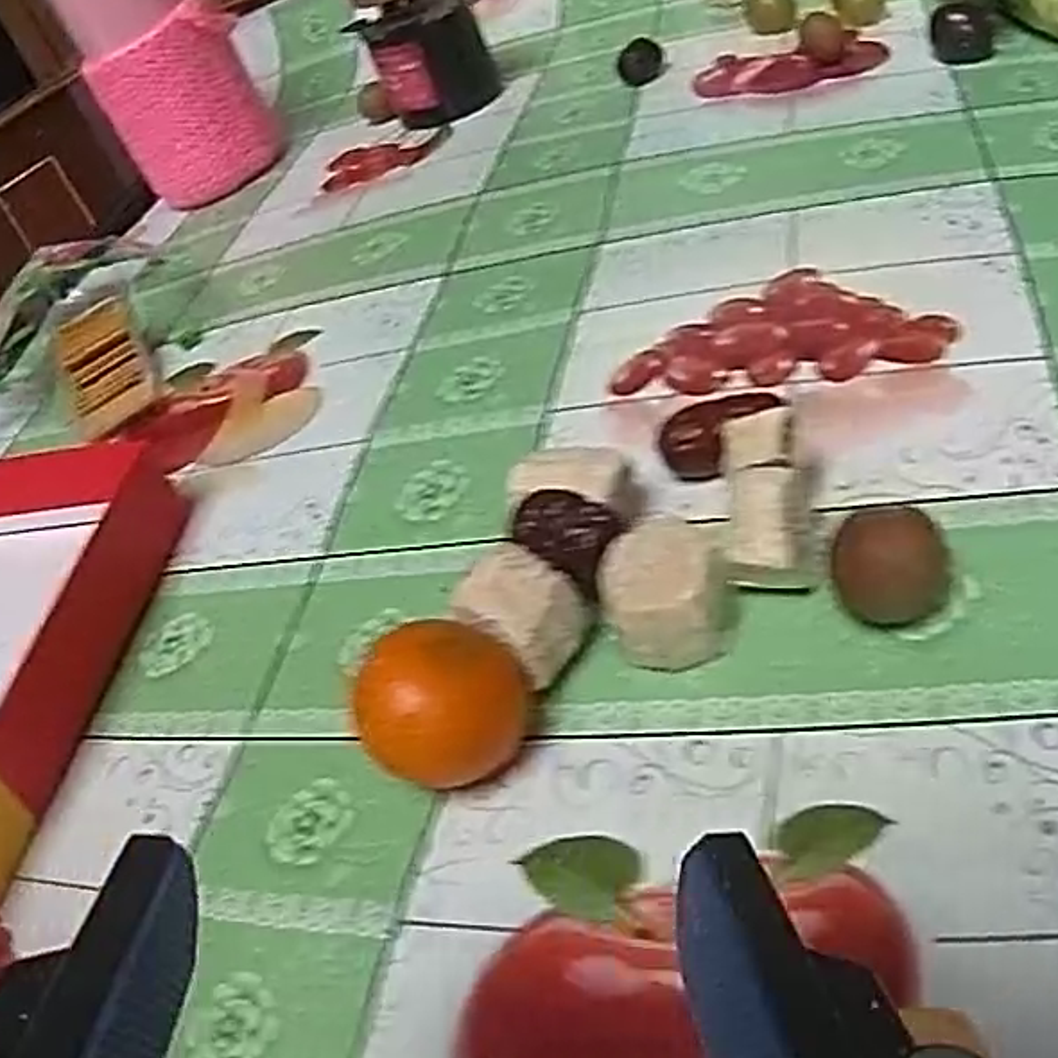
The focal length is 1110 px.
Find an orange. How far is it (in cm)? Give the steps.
Location: (438, 691)
Edges: (360, 664), (522, 745)
Size in pixels = √((522 - 360)² + (745 - 664)²) = 181 px
Physical size ≈ 3.5 cm
Depth = focal length · physical size / size in pixels = 1110 · 3.5 / 181 = 21.5 cm
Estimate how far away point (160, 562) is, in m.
0.320
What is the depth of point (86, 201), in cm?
148.4
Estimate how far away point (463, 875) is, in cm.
20.6
